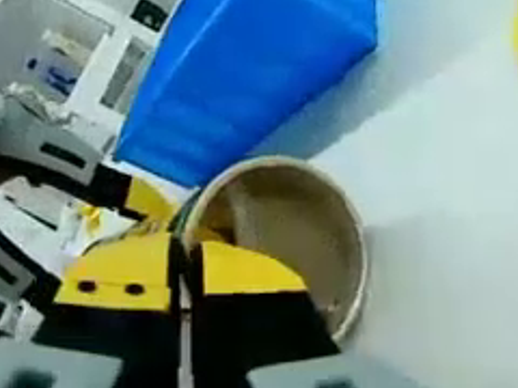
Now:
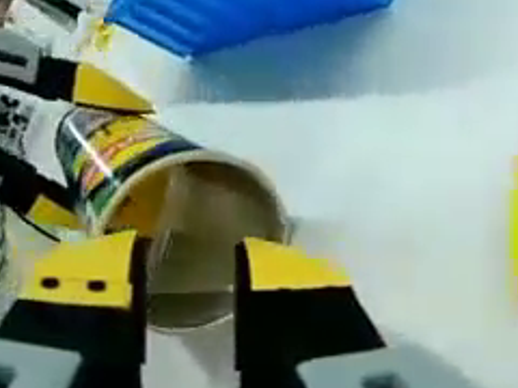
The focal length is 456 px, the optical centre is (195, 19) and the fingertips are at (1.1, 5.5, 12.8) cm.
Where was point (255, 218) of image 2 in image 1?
[317, 223]
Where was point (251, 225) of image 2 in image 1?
[314, 229]
